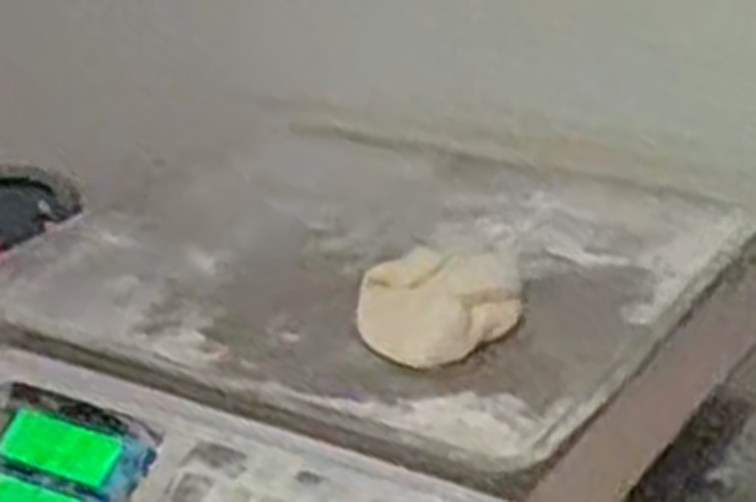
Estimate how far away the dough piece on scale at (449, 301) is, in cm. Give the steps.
Opposite edges: (355, 307), (523, 307)
True size: about 7.7 cm
Size in pixels = 523 - 355 = 168 px
Focal length: about 1400 px
Distance = focal length * true size / size in pixels = 1400 * 7.7 / 168 = 64.2 cm
